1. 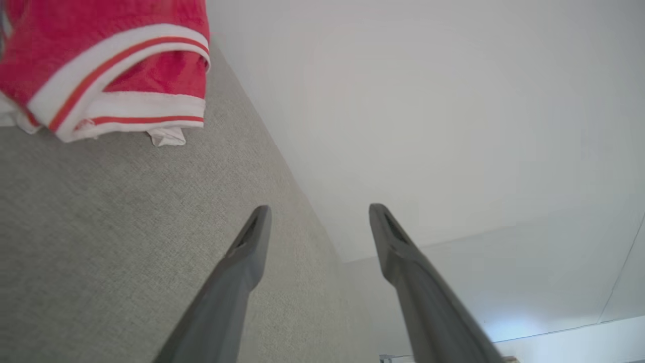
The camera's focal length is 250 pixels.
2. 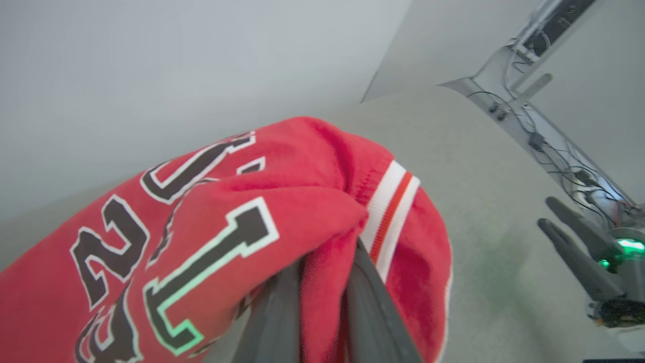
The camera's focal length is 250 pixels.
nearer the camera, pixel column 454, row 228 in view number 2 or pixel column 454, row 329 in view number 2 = pixel column 454, row 329 in view number 2
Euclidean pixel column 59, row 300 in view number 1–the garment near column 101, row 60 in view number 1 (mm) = 126
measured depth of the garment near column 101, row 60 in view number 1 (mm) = 126
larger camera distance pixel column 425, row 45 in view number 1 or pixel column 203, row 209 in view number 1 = pixel column 425, row 45 in view number 1
